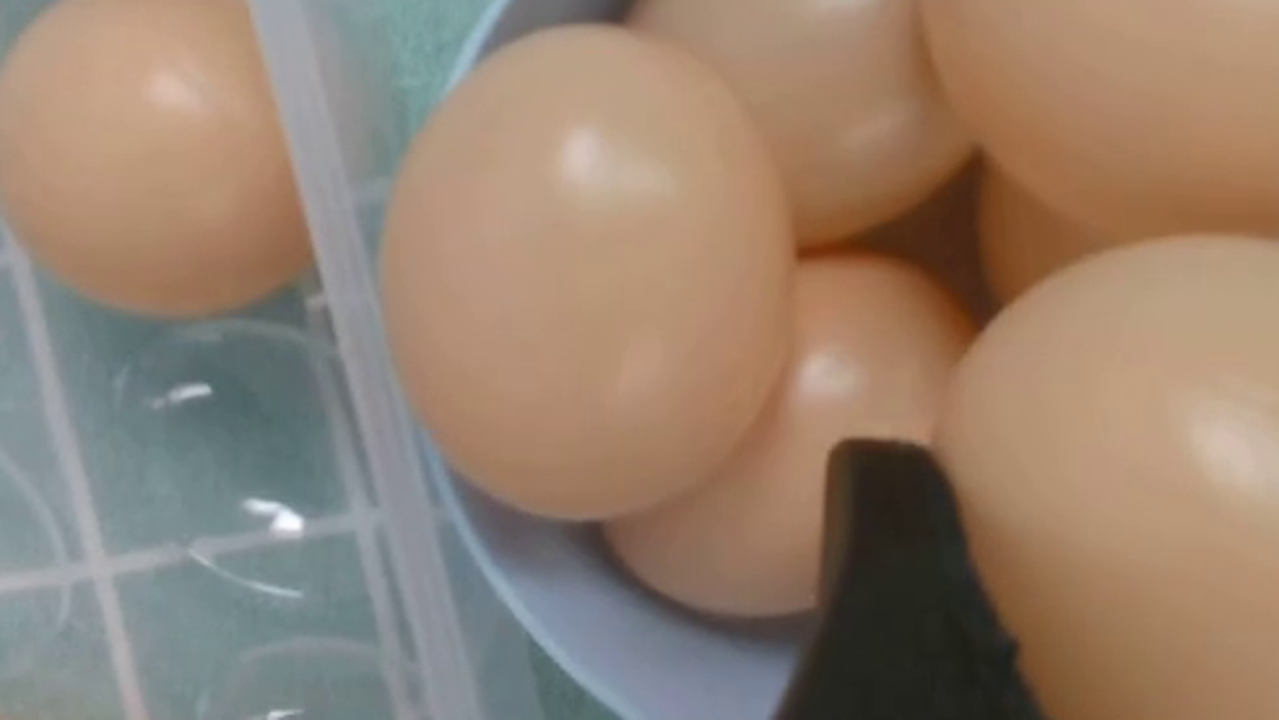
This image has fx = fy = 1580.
If tape were laid horizontally from the left edge of the picture, which would it reach only using more tape, the large tan egg near 588,240 or the tan-orange egg near 141,178? Return JSON. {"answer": "the large tan egg"}
If the tan-orange egg near 141,178 is tapped gently on its right side as the camera sees it, so it shifts a bit, are the large tan egg near 588,240 and the tan-orange egg near 141,178 closer together or further apart afterwards? Return JSON. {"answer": "further apart"}
